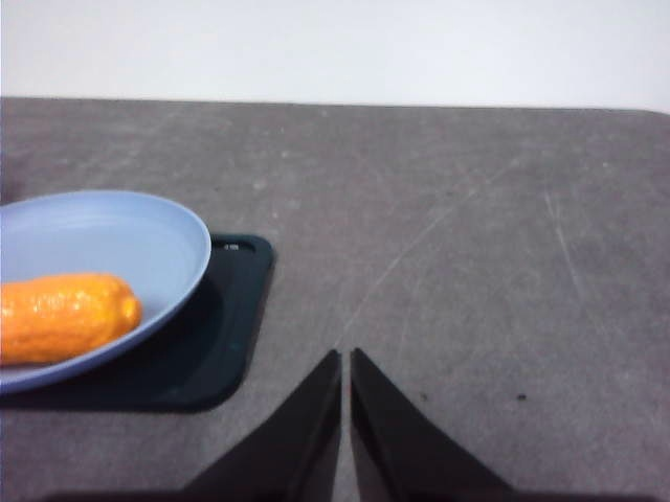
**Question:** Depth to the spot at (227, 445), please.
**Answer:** 22.9 centimetres.

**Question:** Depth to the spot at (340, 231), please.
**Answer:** 39.5 centimetres.

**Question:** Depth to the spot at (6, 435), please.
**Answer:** 23.0 centimetres.

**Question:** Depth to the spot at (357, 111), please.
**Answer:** 66.7 centimetres.

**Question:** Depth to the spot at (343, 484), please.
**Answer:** 21.3 centimetres.

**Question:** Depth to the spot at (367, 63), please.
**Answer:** 64.9 centimetres.

